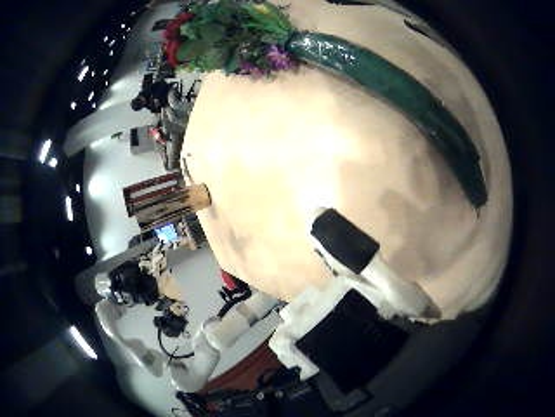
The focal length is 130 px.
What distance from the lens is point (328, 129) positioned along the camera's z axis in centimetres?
14.9

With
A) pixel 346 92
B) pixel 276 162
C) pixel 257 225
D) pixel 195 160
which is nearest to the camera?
pixel 346 92

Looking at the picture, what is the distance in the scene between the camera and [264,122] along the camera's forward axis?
0.705ft

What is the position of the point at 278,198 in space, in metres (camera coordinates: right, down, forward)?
(0.010, -0.012, 0.251)

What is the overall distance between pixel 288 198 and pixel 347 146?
12.8cm

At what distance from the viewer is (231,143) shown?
29.9 centimetres

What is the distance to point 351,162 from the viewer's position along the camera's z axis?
14.6cm

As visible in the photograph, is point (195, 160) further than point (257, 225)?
Yes

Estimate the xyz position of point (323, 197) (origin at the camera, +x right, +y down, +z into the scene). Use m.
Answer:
(0.074, -0.012, 0.189)

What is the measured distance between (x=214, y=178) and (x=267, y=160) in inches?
10.65

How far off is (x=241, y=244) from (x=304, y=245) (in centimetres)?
26.6

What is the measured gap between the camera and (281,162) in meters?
0.219

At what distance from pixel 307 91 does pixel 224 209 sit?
41.2 centimetres

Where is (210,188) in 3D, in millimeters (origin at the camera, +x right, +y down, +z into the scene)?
(-239, -64, 478)

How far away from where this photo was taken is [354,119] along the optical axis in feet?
0.402

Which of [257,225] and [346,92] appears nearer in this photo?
[346,92]

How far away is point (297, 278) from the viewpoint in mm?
300

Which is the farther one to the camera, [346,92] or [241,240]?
[241,240]

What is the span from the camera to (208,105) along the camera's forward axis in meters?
0.313

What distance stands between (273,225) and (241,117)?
242 mm

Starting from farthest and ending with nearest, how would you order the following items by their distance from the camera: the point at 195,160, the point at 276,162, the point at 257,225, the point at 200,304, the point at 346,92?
the point at 200,304
the point at 195,160
the point at 257,225
the point at 276,162
the point at 346,92

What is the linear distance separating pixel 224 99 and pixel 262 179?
0.752 ft

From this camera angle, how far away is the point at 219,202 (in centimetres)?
46.1
